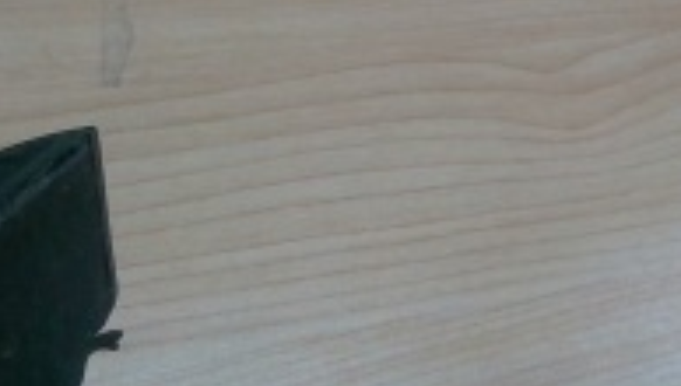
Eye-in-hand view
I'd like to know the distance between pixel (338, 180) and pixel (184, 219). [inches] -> 1.4 inches
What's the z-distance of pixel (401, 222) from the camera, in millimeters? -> 172 millimeters
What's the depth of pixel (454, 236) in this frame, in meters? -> 0.168 meters
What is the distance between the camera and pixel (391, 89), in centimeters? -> 20.8 centimeters
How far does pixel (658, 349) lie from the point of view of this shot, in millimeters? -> 146 millimeters
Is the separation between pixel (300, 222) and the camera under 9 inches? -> yes
